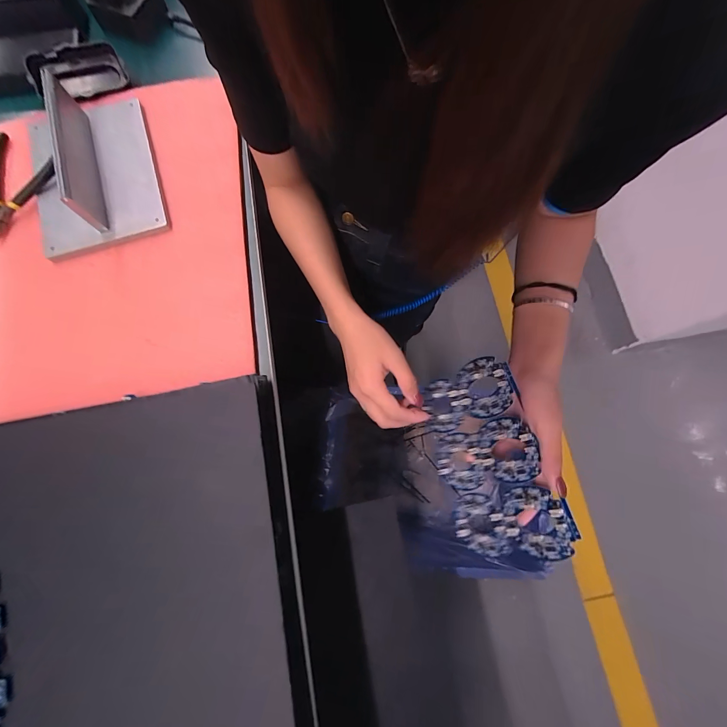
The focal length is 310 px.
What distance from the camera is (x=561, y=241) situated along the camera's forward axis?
0.34 m

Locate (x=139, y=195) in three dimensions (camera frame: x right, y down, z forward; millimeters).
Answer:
(-269, -202, 376)

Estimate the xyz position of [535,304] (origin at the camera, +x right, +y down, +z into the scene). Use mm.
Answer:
(188, -64, 342)

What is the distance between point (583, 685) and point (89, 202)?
145.7 cm

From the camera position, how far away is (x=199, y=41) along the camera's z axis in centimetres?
49.0

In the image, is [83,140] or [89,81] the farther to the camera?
[89,81]

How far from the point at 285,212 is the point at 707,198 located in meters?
1.20

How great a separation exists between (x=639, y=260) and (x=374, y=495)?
110.7 cm

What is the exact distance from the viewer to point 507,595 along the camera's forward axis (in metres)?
0.94

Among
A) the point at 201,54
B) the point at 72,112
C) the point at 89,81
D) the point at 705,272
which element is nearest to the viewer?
the point at 72,112

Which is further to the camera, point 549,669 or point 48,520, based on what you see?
point 549,669

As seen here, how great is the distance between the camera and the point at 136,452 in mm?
368

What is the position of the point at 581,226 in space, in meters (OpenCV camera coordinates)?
(0.238, -0.149, 0.341)

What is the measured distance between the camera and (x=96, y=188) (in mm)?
365

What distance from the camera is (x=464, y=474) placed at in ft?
1.22

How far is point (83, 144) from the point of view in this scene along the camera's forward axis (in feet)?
1.20

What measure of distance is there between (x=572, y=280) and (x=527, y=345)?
92mm

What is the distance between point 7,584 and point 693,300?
1366 mm

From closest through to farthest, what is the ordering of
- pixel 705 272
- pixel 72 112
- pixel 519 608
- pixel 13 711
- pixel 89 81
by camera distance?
pixel 13 711
pixel 72 112
pixel 89 81
pixel 705 272
pixel 519 608

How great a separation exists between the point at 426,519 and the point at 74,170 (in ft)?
3.48

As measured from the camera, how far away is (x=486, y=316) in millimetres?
1091

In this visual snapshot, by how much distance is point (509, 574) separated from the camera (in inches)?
27.75

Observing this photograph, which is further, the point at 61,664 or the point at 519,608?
the point at 519,608
